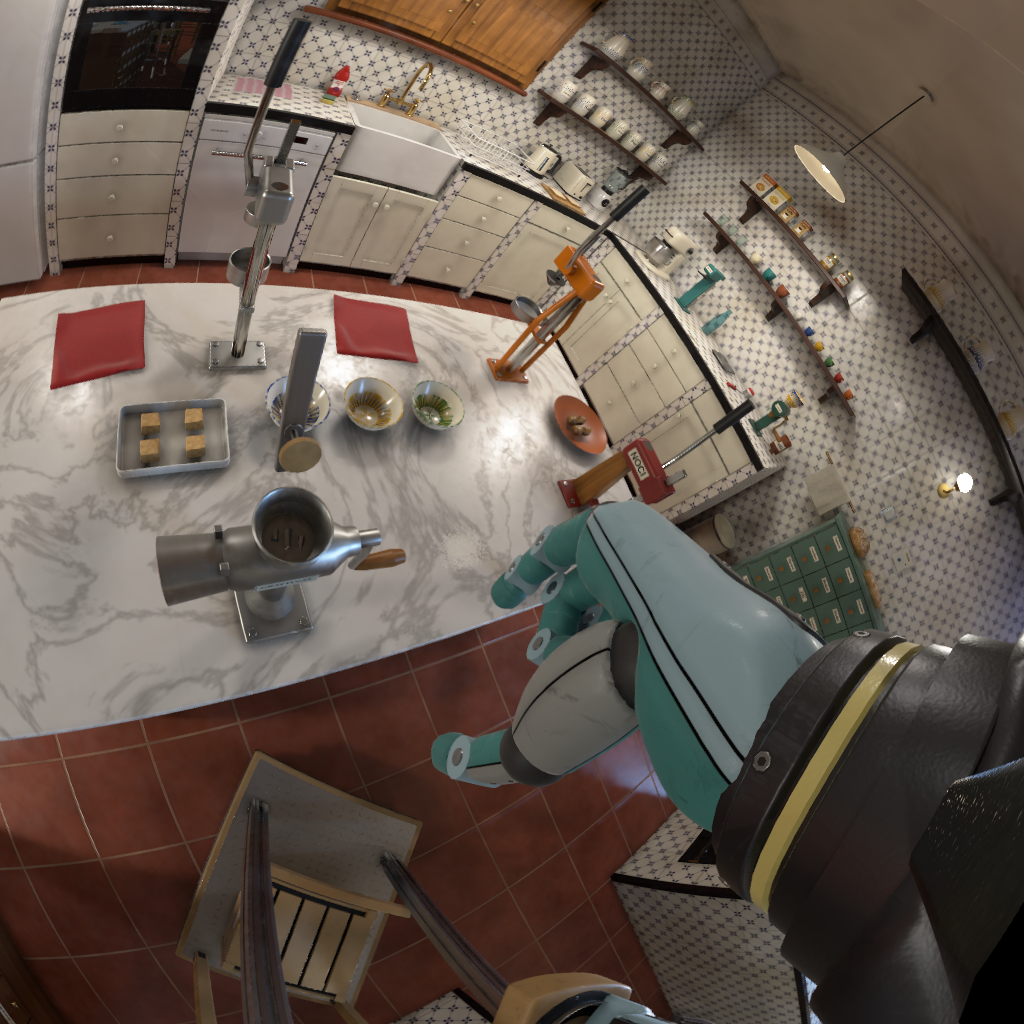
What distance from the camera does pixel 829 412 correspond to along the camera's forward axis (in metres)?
2.17

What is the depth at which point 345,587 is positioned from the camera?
0.66 metres

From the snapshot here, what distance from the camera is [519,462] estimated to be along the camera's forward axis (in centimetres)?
102.8

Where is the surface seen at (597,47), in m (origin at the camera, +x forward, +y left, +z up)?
(1.497, -0.508, 2.758)

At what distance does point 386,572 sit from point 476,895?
55.57 inches

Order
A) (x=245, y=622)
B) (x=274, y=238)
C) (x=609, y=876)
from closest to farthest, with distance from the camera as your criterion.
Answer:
1. (x=245, y=622)
2. (x=609, y=876)
3. (x=274, y=238)

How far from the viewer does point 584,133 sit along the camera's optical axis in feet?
7.08

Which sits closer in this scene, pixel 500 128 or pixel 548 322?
pixel 548 322

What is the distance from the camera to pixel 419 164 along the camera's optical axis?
5.412ft

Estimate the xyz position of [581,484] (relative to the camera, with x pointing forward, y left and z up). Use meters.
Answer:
(1.065, -0.171, 0.068)

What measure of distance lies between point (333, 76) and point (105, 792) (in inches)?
124.03

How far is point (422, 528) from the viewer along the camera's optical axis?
2.616 feet

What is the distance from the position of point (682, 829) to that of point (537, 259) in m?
3.46

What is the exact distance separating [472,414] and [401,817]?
1.19 metres

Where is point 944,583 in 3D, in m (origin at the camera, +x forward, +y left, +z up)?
(1.666, -2.577, -0.426)

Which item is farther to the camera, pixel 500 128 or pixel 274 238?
pixel 500 128

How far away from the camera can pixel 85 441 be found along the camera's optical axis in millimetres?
464

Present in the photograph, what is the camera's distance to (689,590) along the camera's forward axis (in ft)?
0.29

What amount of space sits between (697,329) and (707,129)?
1.81 m

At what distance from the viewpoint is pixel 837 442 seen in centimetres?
215.7

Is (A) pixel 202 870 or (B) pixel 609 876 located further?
(B) pixel 609 876

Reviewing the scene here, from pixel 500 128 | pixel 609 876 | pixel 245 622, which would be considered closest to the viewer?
pixel 245 622

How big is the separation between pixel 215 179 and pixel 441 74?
134.9 centimetres
